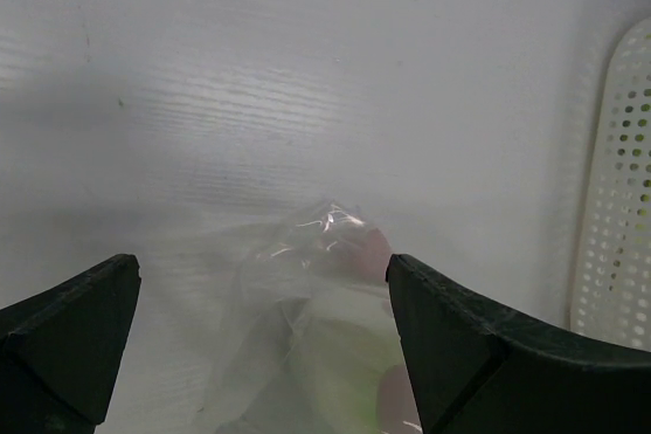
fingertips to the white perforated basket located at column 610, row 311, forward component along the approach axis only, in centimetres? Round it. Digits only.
9
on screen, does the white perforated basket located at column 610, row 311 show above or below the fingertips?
below
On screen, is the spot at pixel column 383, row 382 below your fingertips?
yes
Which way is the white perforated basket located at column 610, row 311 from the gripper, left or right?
right
